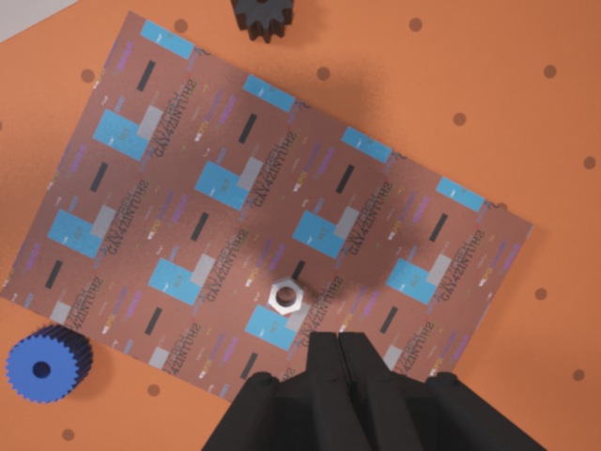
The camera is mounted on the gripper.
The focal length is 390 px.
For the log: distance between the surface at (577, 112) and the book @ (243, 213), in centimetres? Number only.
19.6
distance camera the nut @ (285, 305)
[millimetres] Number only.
201
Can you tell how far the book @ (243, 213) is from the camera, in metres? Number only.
0.202
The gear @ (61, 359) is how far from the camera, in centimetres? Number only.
20.8
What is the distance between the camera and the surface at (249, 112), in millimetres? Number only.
197
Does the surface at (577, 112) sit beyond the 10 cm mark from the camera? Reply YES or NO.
YES
